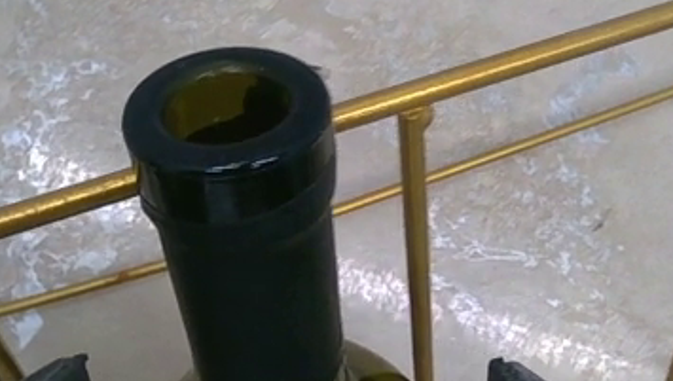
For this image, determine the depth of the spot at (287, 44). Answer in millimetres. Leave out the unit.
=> 358
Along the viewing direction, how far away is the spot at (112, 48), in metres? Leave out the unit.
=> 0.347
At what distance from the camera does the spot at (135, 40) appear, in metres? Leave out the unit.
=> 0.348
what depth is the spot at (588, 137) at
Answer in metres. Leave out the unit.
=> 0.376
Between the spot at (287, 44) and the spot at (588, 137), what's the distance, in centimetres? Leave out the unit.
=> 14.3
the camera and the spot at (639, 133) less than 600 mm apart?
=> yes
